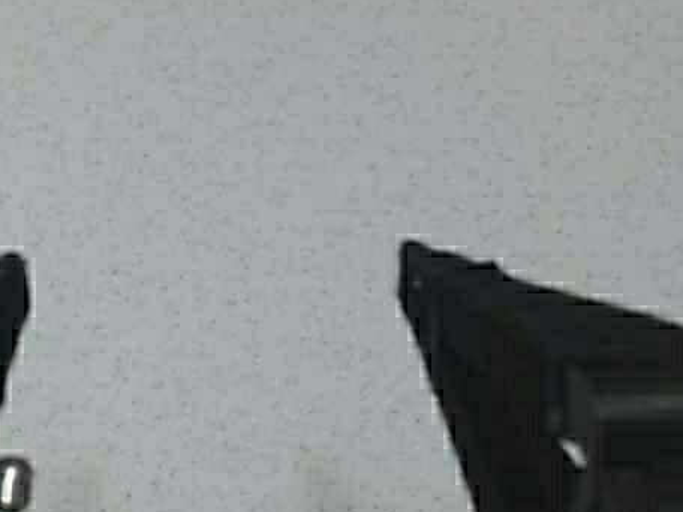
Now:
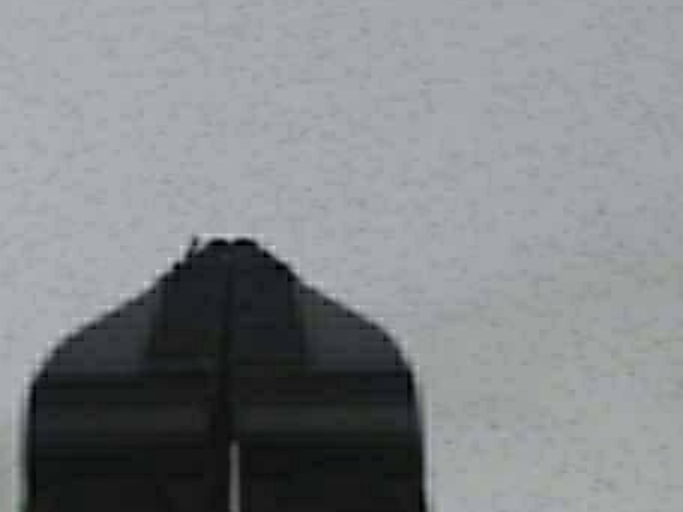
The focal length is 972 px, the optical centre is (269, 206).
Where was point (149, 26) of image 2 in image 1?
[221, 173]
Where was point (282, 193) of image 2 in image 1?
[345, 353]
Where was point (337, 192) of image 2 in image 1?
[400, 356]
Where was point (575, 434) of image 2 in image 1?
out of view
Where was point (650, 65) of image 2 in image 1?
out of view
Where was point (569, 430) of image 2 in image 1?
out of view
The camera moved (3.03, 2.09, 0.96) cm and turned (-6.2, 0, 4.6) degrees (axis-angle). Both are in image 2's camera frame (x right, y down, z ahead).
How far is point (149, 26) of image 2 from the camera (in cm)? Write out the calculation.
Same point in image 1: (221, 173)
Lens distortion: small
Corrected for the turn = (221, 173) rotated by (6.2, 0, -4.6) degrees = (214, 71)
Parallax in x = 214 - 149 = 65 px
Pixels from centre = 214 - 269 = -55 px
Depth = (focal length * move right - pixels from centre * move ahead) / parallax = (972 * 3.03 - (-55) * 0.96) / 65 = (2945.16 - (-52.8)) / 65 = 2997.96 / 65 = 46.1 cm
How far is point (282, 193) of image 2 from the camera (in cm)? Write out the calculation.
Same point in image 1: (345, 353)
Lens distortion: small
Corrected for the turn = (345, 353) rotated by (6.2, 0, -4.6) degrees = (351, 240)
Parallax in x = 351 - 282 = 69 px
Pixels from centre = 351 - 269 = 82 px
Depth = (focal length * move right - pixels from centre * move ahead) / parallax = (972 * 3.03 - 82 * 0.96) / 69 = (2945.16 - 78.72) / 69 = 2866.44 / 69 = 41.5 cm
